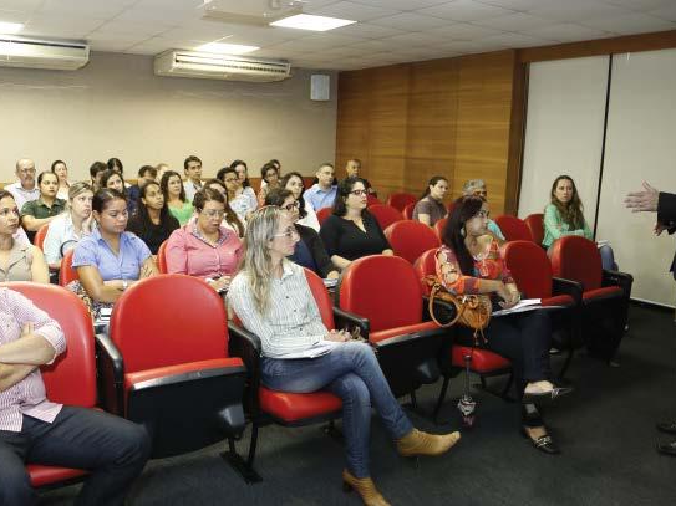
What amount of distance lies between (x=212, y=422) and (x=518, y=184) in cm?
653

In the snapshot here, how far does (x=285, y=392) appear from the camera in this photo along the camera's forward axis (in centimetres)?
269

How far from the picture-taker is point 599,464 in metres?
3.15

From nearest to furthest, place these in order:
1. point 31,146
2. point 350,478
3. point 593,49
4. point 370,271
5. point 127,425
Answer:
1. point 127,425
2. point 350,478
3. point 370,271
4. point 593,49
5. point 31,146

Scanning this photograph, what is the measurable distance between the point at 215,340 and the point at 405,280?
1.14m

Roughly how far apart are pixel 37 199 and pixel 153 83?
12.8 feet

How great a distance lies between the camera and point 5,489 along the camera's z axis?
72.2 inches

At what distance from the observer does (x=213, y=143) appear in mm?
10105

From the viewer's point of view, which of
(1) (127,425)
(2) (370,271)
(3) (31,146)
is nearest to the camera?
(1) (127,425)

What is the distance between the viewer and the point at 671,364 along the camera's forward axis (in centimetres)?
473

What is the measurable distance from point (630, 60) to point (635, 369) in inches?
152

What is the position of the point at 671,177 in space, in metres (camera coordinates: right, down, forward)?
(3.47, -0.79, 6.52)

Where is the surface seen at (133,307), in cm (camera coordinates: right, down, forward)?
(-85, 23, 258)

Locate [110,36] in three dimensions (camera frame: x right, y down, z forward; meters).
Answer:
(-2.77, -2.63, 7.51)

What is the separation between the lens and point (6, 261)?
332cm

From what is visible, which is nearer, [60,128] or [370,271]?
[370,271]

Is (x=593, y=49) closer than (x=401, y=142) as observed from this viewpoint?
Yes

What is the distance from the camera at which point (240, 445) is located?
10.5ft

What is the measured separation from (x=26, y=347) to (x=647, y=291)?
635 centimetres

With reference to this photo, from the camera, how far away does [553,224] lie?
5.79 meters

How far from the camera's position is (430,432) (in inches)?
135

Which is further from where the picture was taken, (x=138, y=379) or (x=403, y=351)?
(x=403, y=351)

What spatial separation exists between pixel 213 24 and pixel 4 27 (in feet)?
8.07
